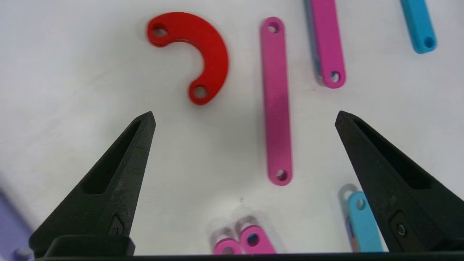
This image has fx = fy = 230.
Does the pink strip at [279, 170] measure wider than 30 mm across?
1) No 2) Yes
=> 1
